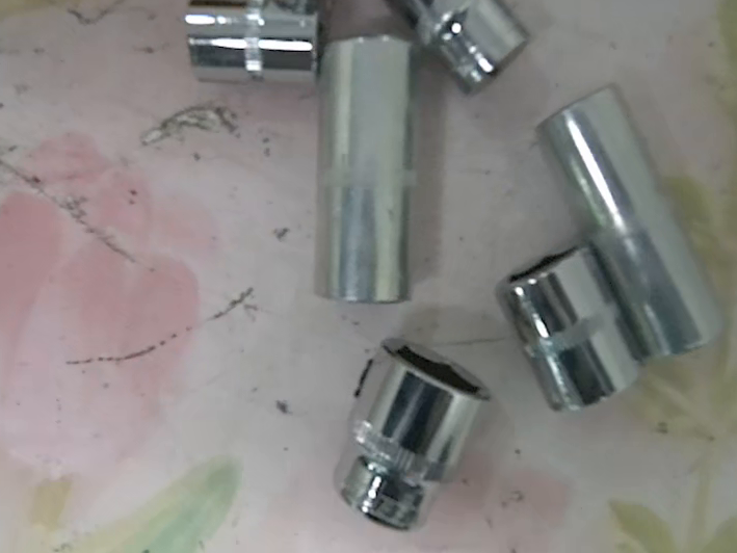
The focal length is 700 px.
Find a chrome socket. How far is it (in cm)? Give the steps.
Position in the image: (421, 400)
Opposite edges: (354, 410), (455, 463)
Size in the image = sqrt((455 - 354)^2 + (463 - 410)^2) = 114 px
Real size: about 2.2 cm
Distance from the camera = focal length * real size / size in the image = 700 * 2.2 / 114 = 13.5 cm
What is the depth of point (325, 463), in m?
0.16
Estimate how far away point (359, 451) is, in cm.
14.0
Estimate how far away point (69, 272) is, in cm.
15.9
